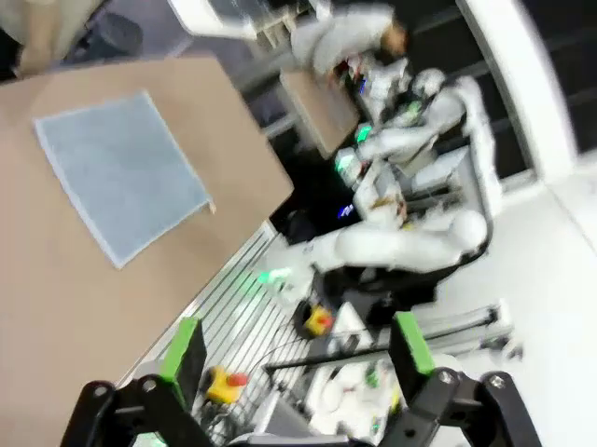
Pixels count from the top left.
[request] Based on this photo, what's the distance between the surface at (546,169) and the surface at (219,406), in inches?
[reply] 194.8 inches.
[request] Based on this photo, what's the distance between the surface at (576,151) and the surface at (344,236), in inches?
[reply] 192.0 inches.
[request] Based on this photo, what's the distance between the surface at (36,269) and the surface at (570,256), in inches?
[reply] 155.8 inches.
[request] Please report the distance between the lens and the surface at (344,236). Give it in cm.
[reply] 100.1 centimeters.
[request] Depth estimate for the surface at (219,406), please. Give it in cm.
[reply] 75.9 centimeters.
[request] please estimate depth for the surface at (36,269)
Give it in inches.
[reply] 17.1 inches.
